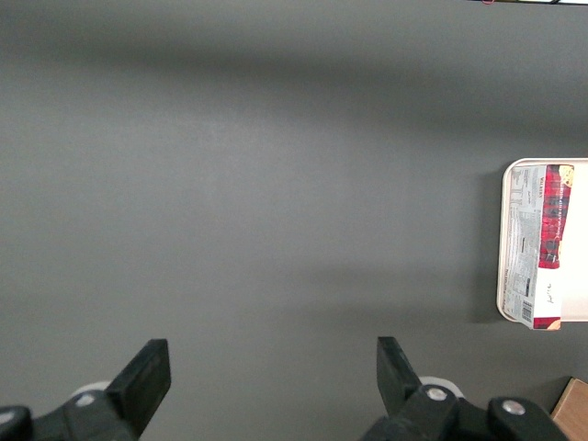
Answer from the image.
The surface at [402, 308] and the surface at [435, 54] sit about 40.5 cm from each other.
The range from the camera to the surface at [442, 289] is 58.8 cm.
The distance between the camera and the surface at [435, 54] comes out to 54.7 cm.
A string stretched from the surface at [413, 36] to the surface at [442, 289] would measure 40.4 cm.
From where the picture was taken, the surface at [207, 163] is about 55.9 cm away.
In camera coordinates, the surface at [413, 36] has a depth of 54.3 cm.
